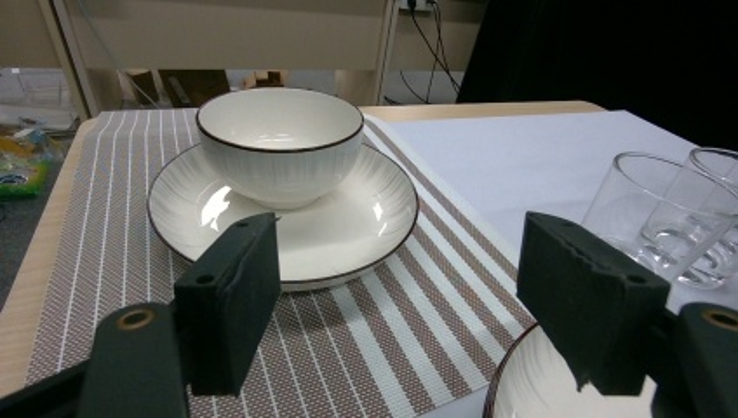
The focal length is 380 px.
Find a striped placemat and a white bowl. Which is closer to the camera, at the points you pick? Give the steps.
Striped placemat: at (385, 343), depth ≈ 21.3 cm
White bowl: at (281, 134), depth ≈ 31.1 cm
Comparison: 21.3 < 31.1
Answer: striped placemat
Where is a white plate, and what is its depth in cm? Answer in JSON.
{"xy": [340, 234], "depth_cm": 27.3}
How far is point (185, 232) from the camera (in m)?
0.243
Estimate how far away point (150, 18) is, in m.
1.323
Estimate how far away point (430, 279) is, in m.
0.257
